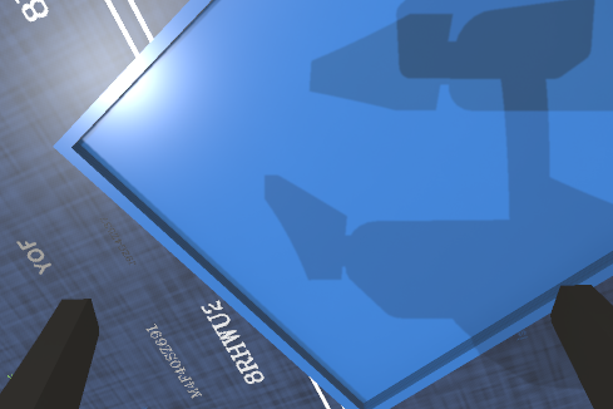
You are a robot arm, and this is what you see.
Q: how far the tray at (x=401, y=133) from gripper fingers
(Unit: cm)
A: 12.7 cm
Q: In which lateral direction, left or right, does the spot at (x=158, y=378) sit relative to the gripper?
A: left
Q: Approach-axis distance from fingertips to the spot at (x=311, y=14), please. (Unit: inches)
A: 5.0 in
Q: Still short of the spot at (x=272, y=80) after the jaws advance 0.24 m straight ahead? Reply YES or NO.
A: NO
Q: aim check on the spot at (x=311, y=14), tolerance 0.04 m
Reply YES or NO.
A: YES
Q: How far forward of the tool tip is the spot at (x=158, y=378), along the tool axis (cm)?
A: 11.0 cm
